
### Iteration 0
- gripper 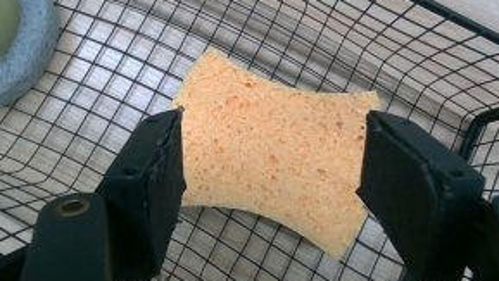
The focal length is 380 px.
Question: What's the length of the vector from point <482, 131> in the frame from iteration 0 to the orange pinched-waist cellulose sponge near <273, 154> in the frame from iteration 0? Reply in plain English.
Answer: Taking depth into account, point <482, 131> in the frame from iteration 0 and the orange pinched-waist cellulose sponge near <273, 154> in the frame from iteration 0 are 11.8 cm apart.


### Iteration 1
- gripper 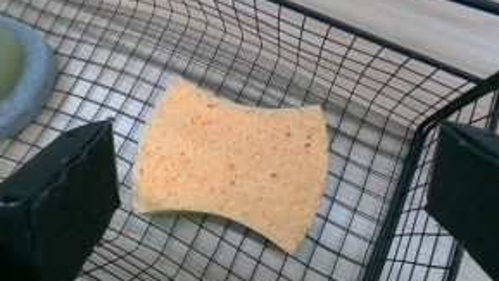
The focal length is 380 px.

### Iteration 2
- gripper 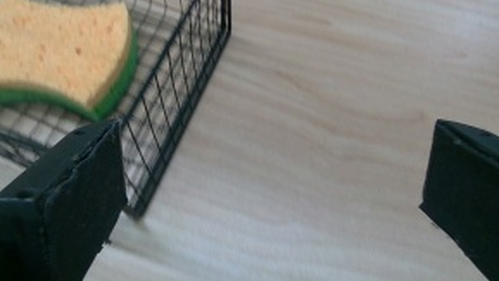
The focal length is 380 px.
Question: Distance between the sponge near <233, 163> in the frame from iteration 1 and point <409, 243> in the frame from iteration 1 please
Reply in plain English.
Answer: Point <409, 243> in the frame from iteration 1 lies at a distance from the sponge near <233, 163> in the frame from iteration 1 of about 10.8 cm.

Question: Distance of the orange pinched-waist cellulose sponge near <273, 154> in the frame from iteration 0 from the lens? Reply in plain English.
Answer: The orange pinched-waist cellulose sponge near <273, 154> in the frame from iteration 0 lies at roughly 17.0 cm from the camera.

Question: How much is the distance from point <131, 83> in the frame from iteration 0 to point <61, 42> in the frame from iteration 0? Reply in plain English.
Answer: A straight line from point <131, 83> in the frame from iteration 0 to point <61, 42> in the frame from iteration 0 would be 4.8 cm long.

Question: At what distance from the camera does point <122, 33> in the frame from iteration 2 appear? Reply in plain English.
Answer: Measured from the camera, point <122, 33> in the frame from iteration 2 is 22.3 cm away.

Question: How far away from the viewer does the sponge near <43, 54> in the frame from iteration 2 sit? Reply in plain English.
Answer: Looking through the camera, the sponge near <43, 54> in the frame from iteration 2 is about 21.4 cm away.

